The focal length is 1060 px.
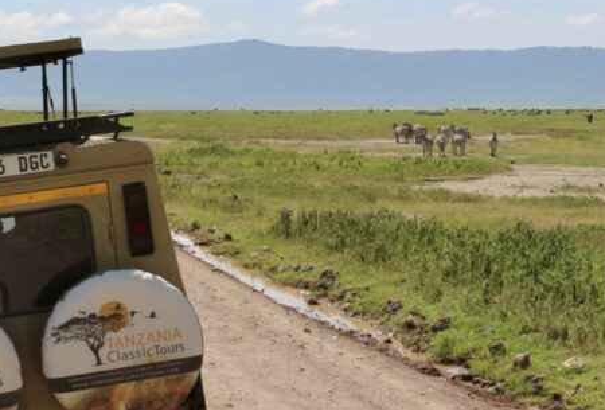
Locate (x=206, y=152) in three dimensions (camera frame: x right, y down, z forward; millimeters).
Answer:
(-5467, -3069, 62335)

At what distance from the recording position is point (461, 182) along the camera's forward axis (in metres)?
44.9

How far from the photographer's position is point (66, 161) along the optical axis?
29.4 feet

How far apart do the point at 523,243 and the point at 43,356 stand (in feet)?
52.3

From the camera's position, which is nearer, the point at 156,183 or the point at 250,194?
the point at 156,183

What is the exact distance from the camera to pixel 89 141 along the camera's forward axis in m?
9.66

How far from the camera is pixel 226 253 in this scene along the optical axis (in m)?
26.2

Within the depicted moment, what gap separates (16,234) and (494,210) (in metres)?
25.4

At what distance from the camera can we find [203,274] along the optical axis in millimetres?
22915

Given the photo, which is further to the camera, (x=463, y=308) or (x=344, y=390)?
(x=463, y=308)

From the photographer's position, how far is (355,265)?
2267 centimetres

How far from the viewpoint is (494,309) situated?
17449mm

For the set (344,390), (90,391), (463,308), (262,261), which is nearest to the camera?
(90,391)

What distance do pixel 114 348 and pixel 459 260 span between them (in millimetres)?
13476

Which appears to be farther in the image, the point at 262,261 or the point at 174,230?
the point at 174,230

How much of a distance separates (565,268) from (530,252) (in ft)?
6.62

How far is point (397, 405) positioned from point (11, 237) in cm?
591

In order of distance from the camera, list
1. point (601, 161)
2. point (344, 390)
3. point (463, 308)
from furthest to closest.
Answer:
point (601, 161) > point (463, 308) > point (344, 390)

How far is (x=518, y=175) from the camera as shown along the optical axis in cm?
4801

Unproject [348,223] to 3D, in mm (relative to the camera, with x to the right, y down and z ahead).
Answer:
(1183, 471, 26897)

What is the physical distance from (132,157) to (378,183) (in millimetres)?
35103

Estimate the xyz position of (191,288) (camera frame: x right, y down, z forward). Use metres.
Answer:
(-2.09, 1.58, 21.12)

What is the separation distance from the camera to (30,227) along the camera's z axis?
355 inches
